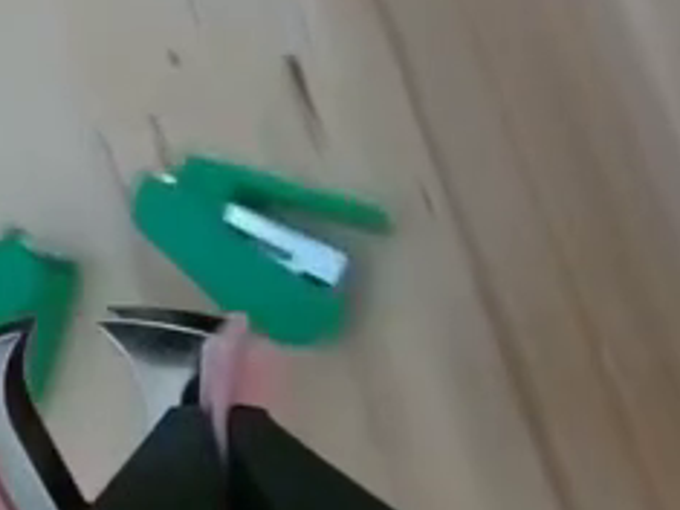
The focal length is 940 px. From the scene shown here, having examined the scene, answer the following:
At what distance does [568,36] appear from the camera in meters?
0.157

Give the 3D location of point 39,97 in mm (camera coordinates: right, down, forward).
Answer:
(-57, -30, 171)

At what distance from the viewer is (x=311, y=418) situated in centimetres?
15.9

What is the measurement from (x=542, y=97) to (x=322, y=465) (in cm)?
8.7

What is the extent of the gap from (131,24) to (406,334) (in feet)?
0.244

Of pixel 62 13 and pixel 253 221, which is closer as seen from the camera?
pixel 253 221

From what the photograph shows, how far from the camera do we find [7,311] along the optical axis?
0.154m

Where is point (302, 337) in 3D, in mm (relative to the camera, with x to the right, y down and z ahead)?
(-6, 13, 147)

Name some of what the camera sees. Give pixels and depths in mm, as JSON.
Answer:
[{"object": "green staple remover", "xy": [253, 236], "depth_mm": 148}]

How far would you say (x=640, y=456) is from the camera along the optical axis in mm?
151

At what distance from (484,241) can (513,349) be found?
0.017 m

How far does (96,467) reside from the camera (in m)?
0.165

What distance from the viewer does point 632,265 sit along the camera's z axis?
0.153 m

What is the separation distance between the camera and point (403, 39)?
161mm

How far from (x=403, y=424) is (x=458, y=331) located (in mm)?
17

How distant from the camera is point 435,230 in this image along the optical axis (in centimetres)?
15.8
